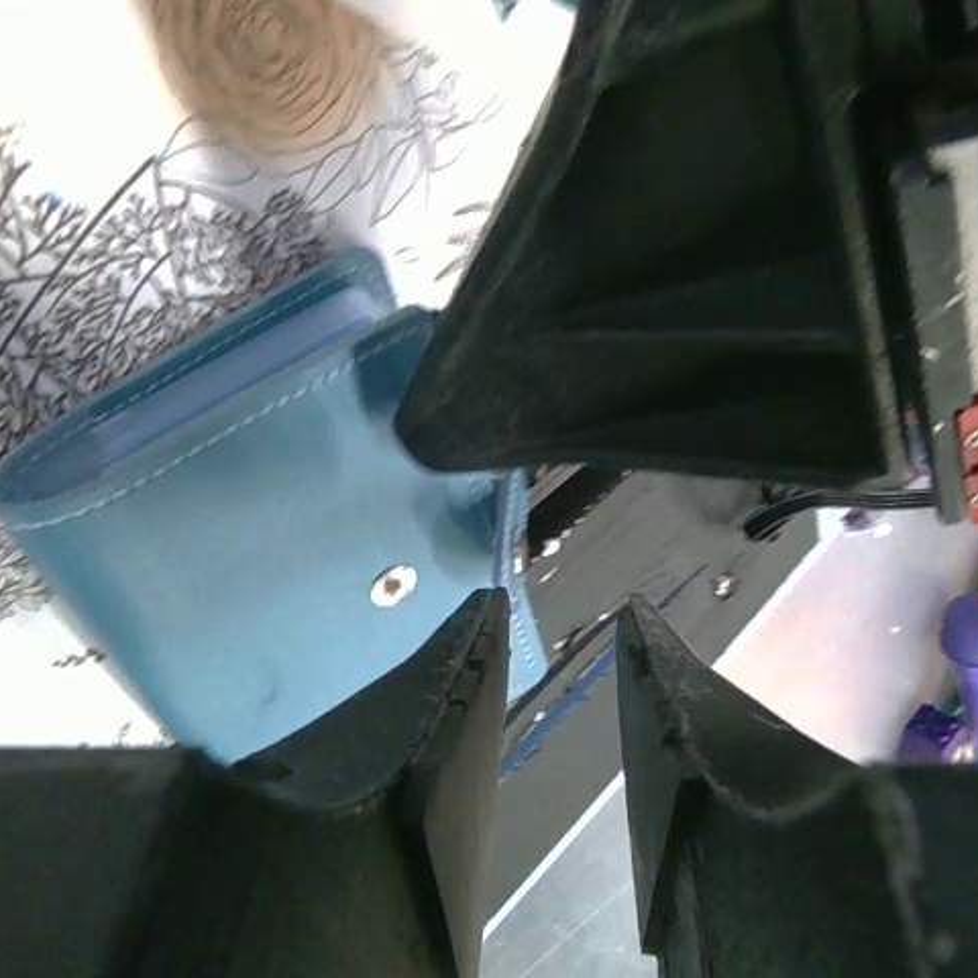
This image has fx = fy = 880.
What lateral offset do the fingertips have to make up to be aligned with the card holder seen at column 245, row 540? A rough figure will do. That's 2 in to the left.
